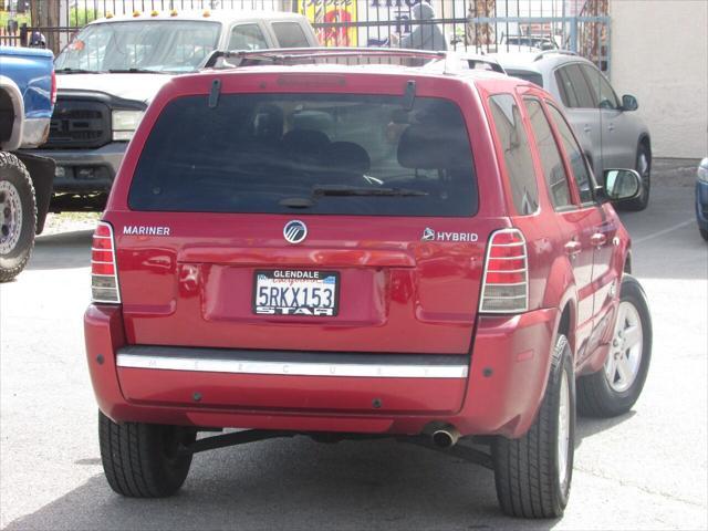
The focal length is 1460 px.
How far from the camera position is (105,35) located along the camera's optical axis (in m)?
16.1

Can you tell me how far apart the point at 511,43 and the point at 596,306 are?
19619 millimetres

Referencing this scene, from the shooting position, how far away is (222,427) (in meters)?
5.55

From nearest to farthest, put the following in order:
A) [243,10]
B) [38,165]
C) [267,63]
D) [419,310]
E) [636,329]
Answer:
[419,310] → [267,63] → [636,329] → [38,165] → [243,10]

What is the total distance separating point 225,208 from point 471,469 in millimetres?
1951

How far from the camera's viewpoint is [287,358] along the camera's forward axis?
528 centimetres

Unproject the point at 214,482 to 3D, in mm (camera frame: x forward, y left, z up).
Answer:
(6363, 612, -950)

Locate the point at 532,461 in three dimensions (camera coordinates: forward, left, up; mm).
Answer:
(5582, -685, -753)

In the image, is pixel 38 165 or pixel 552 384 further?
pixel 38 165

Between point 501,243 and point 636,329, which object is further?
point 636,329

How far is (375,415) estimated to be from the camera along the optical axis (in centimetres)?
529

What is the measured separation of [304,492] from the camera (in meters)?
6.19

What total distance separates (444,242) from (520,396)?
0.63 m

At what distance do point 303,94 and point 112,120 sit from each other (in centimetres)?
921

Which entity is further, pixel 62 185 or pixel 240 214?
pixel 62 185

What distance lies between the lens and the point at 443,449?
18.2 ft

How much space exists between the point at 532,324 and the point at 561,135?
1650 millimetres

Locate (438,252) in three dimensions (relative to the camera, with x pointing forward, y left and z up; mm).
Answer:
(5215, -303, 46)

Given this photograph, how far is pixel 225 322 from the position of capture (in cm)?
534

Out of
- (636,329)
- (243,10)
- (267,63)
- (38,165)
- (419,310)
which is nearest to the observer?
(419,310)

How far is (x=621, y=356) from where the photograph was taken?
7.72m

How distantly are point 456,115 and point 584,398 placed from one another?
2677 millimetres

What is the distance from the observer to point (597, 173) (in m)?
16.3
